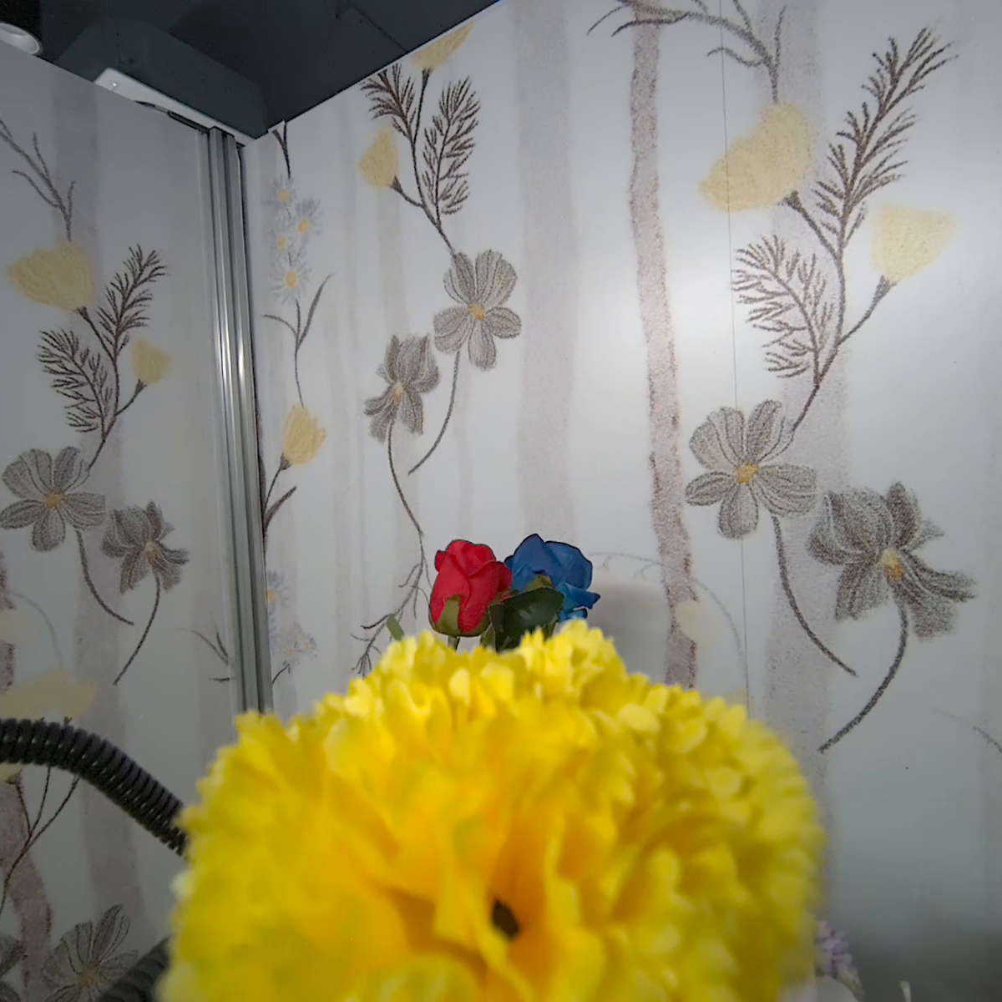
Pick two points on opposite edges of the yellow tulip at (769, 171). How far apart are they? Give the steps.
True size ≈ 5.8 cm
Edge pixels: (738, 139), (790, 193)
Size in the image = sqrt((790 - 738)^2 + (193 - 139)^2) = 75 px
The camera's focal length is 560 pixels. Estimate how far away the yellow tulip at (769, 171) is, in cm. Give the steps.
Depth = focal length * true size / size in the image = 560 * 5.8 / 75 = 43.3 cm
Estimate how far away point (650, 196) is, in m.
0.480
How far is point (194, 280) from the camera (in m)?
0.714
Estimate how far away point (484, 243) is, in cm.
56.8
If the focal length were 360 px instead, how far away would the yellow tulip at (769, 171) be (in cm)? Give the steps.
Depth = focal length * true size / size in the image = 360 * 5.8 / 75 = 27.8 cm
